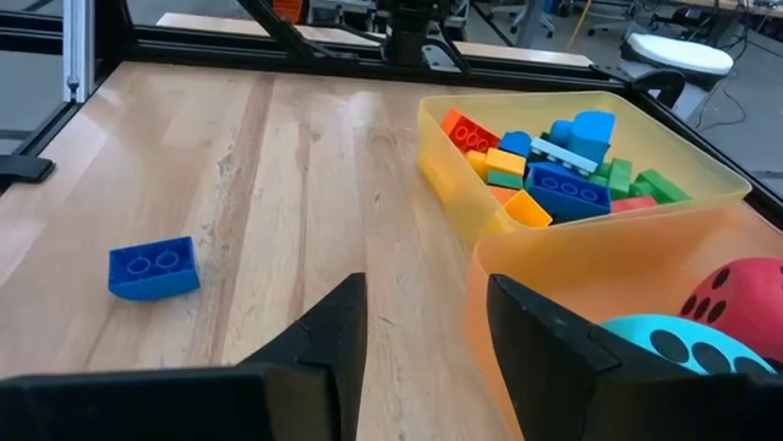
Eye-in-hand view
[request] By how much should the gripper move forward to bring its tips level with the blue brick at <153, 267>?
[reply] 125 mm
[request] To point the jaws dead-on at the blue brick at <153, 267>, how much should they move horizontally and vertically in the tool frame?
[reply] left by 162 mm; down by 58 mm
